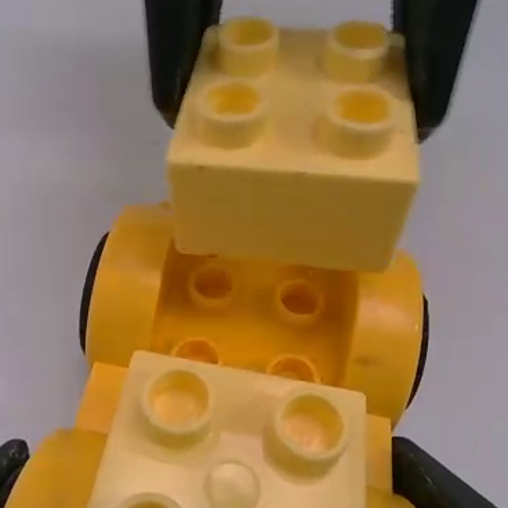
Tell me if the held yellow block seen at (289, 210) is wider than 1.9 centimeters.
=> Yes.
From this vantage point, how far off is the held yellow block seen at (289, 210)? Report lengths in centimetres. Just the number.
=> 7.3
Out of the black wheels and the seated yellow block seen at (229, 482), which is closer in?
=> seated yellow block
